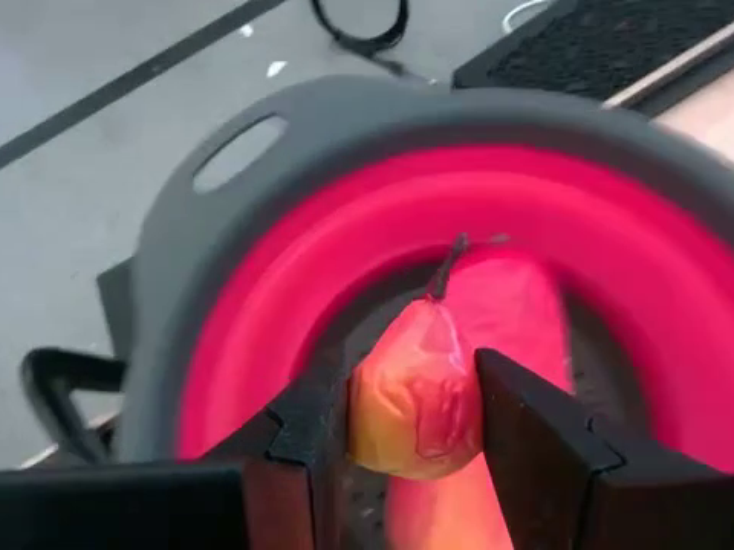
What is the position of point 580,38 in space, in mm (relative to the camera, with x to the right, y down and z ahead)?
(312, -346, 722)

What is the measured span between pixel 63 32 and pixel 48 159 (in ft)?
1.467

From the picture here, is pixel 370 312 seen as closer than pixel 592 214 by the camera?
No

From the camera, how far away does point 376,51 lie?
1431 mm

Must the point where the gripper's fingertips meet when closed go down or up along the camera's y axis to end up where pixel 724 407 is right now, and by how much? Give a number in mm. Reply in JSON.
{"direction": "down", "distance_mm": 21}

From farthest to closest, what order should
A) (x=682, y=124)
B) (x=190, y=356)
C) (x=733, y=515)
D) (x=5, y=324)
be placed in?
(x=5, y=324), (x=682, y=124), (x=190, y=356), (x=733, y=515)

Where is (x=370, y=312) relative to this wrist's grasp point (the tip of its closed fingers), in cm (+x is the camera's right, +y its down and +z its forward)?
(-0.9, -0.5, 9.5)

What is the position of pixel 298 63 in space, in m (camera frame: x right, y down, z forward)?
(-0.201, -0.621, 1.455)

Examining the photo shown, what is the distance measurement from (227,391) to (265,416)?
0.307 ft

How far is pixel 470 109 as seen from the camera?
0.488 ft

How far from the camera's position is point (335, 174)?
0.156 metres

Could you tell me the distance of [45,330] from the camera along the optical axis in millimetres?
1301

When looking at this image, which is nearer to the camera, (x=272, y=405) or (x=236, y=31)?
(x=272, y=405)

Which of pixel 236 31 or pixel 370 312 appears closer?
pixel 370 312

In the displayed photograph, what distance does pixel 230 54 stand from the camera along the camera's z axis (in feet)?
4.892

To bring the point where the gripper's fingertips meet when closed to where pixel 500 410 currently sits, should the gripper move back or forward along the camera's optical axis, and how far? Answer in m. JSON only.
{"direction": "back", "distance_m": 0.022}

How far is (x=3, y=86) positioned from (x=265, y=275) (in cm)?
185.2

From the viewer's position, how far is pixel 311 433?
6.8 cm

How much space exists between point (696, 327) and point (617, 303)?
27 mm

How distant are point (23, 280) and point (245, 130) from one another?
1496mm

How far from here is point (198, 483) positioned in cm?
3.5

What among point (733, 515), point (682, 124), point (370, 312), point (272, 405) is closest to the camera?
point (733, 515)

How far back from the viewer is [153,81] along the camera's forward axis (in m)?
1.492

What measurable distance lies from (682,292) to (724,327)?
0.050 ft

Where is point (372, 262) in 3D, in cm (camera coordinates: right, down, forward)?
(0.2, -0.5, 18.8)

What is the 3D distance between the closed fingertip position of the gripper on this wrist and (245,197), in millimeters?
75

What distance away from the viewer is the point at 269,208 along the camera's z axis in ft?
0.498
